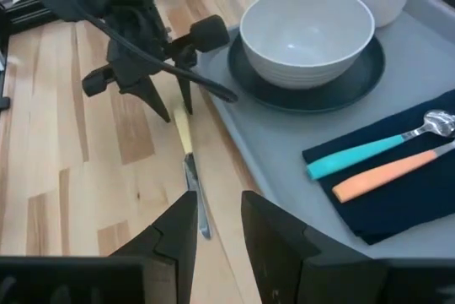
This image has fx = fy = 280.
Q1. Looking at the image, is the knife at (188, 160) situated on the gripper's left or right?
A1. left

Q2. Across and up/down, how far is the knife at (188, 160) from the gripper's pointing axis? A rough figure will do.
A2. left by 16 millimetres, then down by 71 millimetres

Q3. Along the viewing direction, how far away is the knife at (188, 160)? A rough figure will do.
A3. approximately 338 millimetres

